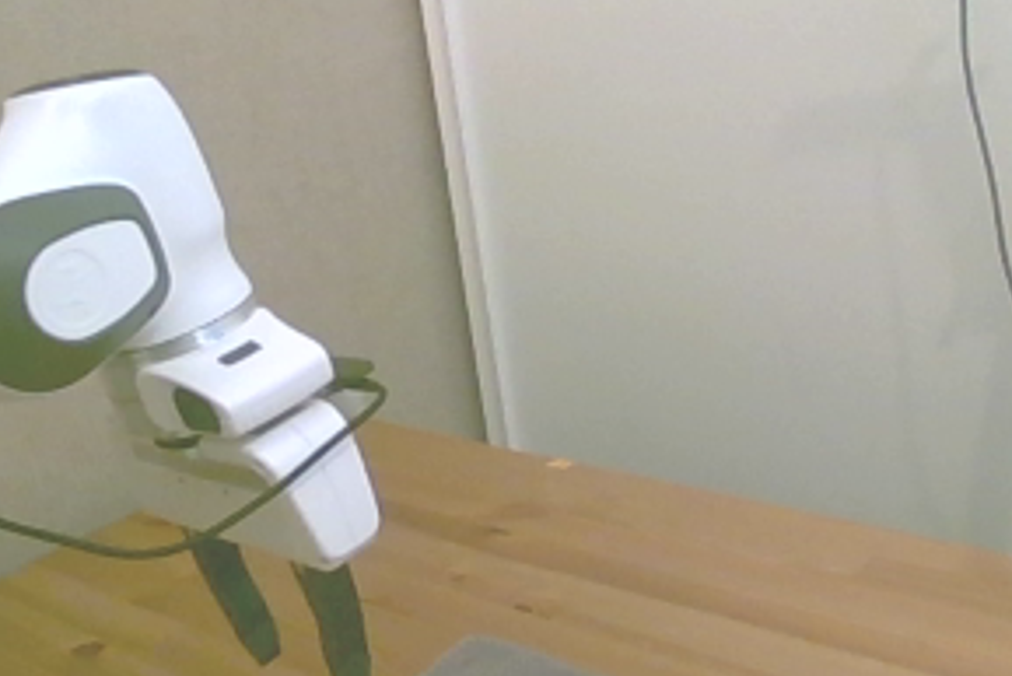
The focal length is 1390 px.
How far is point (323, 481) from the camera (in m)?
0.661
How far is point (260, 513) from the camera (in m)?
0.694
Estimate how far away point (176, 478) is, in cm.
74.9
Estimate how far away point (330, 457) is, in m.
0.665
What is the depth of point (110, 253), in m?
0.613
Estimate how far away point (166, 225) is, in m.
0.661
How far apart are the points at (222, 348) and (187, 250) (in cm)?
5.1
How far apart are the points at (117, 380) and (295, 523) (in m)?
0.114
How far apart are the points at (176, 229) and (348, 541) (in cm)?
17.1
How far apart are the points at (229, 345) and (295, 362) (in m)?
0.039
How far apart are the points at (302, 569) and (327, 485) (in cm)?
6.8
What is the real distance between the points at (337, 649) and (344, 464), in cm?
11.8
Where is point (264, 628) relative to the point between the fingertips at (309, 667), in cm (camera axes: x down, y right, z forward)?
-1.5, -3.1, 2.5
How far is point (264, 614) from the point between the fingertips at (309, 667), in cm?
4.6
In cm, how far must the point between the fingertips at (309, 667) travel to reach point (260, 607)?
4.8
